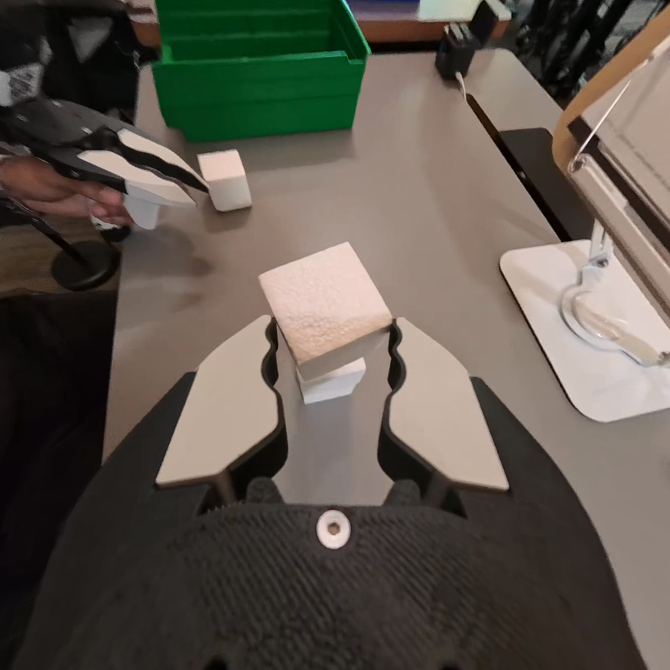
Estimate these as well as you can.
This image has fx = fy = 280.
**Kindly provide the distance between the white foam cube at (324, 308) and pixel (512, 392). Report lengths in cm. Round it. Reply in plain English.**
The distance from the white foam cube at (324, 308) to pixel (512, 392) is 27 cm.

**How far back from the lens is the green bin at (257, 68)? Report lengths in cm. Round it. Reply in plain English.**
The camera sees the green bin at (257, 68) at a depth of 36 cm.

**Compared with the white foam cube at (324, 308), is the grey table at (399, 188) farther from the camera? Write 1 for yes and 0 for no.**
1

**is pixel (290, 283) further away than 9.1 cm from cam
Write 1 for yes and 0 for no.**
1

